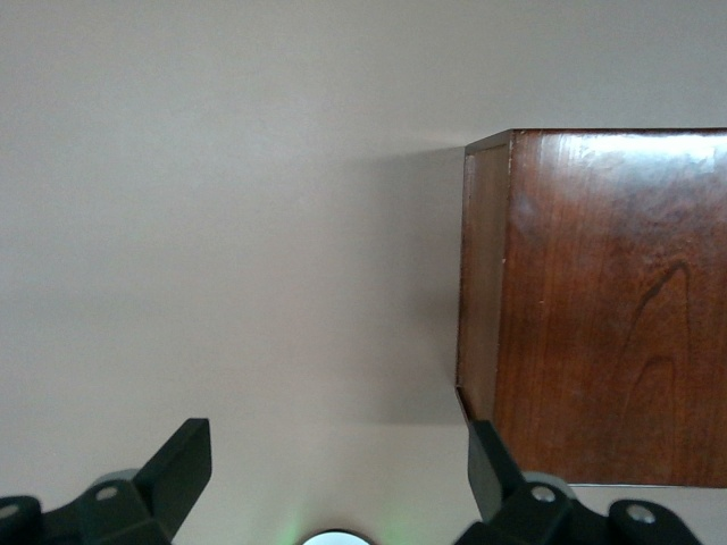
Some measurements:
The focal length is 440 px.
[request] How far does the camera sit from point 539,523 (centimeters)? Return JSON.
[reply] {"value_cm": 9.6}
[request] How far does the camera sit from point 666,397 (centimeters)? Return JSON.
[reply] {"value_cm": 41.4}
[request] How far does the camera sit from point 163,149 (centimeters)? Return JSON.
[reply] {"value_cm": 58.7}
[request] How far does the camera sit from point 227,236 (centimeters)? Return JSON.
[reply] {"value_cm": 61.0}
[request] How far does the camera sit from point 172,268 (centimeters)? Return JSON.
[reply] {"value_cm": 62.2}
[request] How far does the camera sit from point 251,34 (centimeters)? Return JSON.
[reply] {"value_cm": 55.3}
